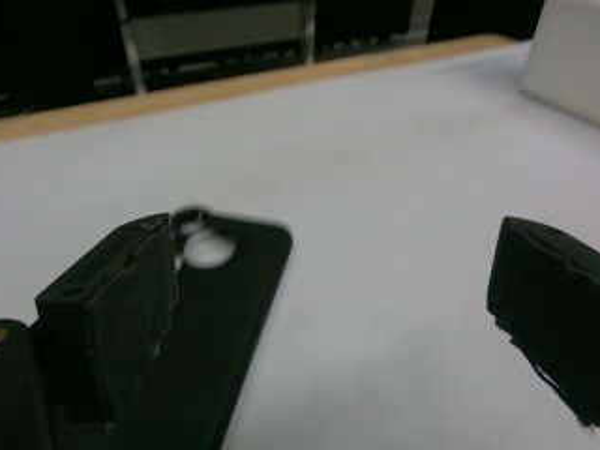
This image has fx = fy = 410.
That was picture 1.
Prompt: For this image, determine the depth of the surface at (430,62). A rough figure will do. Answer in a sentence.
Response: From the viewpoint of this photo, the surface at (430,62) is 50 cm away.

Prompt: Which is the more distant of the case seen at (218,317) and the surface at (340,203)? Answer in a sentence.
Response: Of the two, the case seen at (218,317) and the surface at (340,203), the farther is the surface at (340,203).

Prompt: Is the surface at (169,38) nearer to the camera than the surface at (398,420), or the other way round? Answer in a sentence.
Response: Looking at the surface at (398,420) and the surface at (169,38), the camera sits closer to the surface at (398,420).

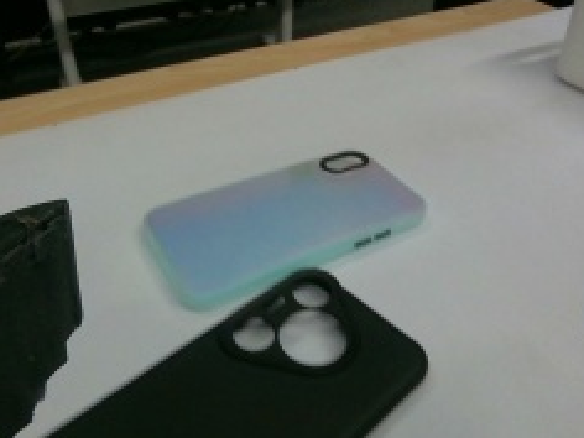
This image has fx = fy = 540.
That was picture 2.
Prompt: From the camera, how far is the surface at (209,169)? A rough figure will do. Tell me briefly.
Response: The surface at (209,169) is at a depth of 34 cm.

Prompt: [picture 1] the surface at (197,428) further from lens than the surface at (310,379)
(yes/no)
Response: no

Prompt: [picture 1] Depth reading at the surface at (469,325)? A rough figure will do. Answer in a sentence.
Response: The distance between the camera and the surface at (469,325) comes out to 20 cm.

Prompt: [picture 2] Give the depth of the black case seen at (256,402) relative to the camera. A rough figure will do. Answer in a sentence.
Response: The scene depth at the black case seen at (256,402) is 21 cm.

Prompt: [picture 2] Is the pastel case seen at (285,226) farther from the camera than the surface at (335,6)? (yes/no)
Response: no

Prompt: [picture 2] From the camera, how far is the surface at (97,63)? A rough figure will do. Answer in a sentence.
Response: The camera is separated from the surface at (97,63) by 189 cm.

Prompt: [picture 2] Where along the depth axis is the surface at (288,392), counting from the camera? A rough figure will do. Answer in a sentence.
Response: Along the camera's viewing axis, the surface at (288,392) is 21 cm out.

